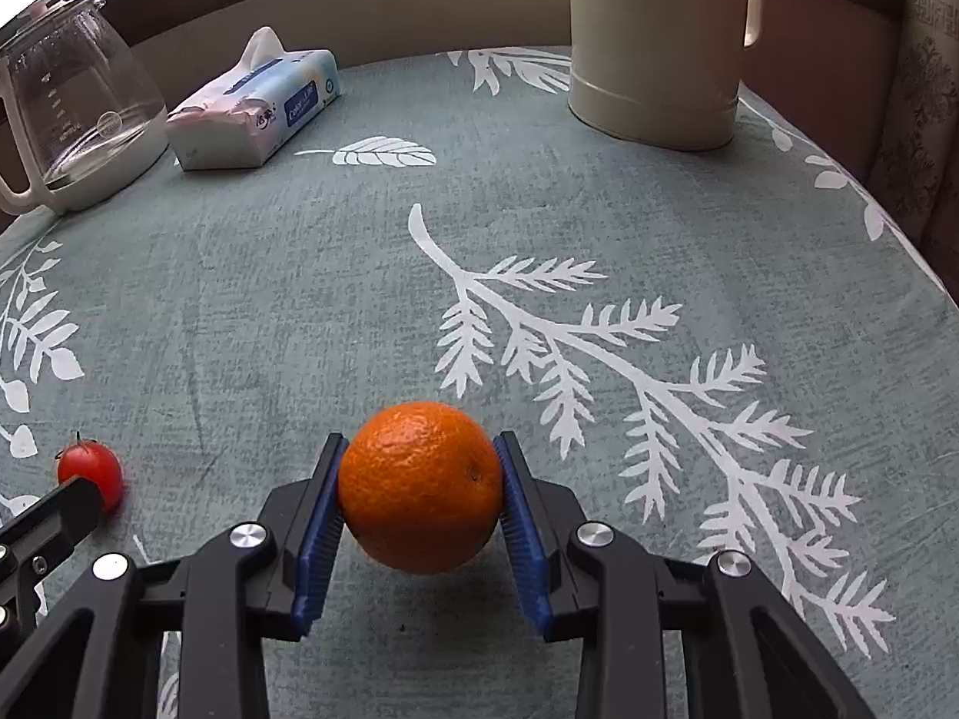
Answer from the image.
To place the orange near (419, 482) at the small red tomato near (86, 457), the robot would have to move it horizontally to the left in the image.
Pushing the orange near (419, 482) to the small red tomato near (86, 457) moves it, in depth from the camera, farther
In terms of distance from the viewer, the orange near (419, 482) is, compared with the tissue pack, closer.
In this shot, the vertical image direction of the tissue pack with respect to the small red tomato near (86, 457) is up.
